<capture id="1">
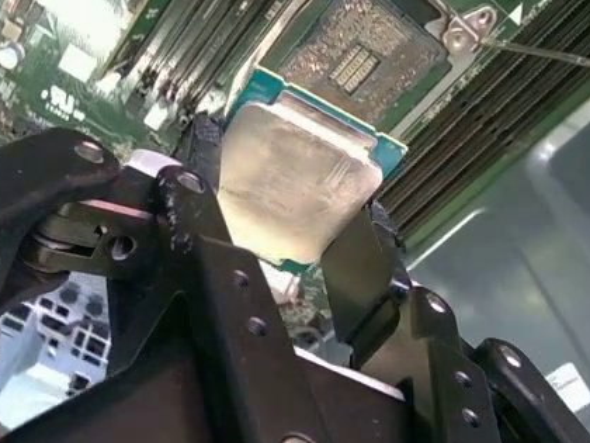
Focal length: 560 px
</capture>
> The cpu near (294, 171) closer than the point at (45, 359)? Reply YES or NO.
YES
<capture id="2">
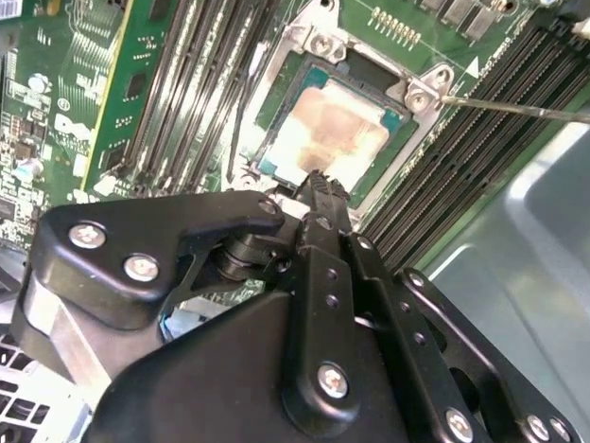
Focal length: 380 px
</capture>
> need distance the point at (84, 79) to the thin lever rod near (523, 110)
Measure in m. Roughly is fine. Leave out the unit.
0.19
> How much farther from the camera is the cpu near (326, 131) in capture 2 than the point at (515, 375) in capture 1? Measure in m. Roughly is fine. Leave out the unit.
0.05
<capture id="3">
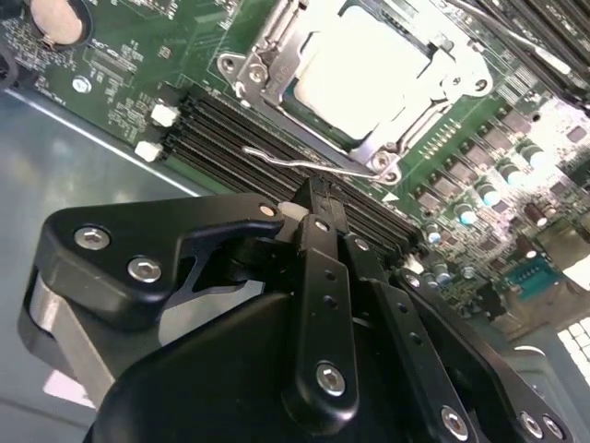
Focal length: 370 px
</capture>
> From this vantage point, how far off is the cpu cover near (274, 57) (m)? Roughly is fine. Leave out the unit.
0.15
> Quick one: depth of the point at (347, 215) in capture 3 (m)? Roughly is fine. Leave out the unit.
0.20
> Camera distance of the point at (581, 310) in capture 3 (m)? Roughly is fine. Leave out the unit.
0.19
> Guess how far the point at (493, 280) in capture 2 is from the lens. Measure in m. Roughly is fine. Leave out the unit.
0.17
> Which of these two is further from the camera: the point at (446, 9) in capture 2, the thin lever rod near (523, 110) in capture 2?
thin lever rod near (523, 110) in capture 2
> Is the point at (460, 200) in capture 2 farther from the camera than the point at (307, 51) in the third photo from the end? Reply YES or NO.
NO
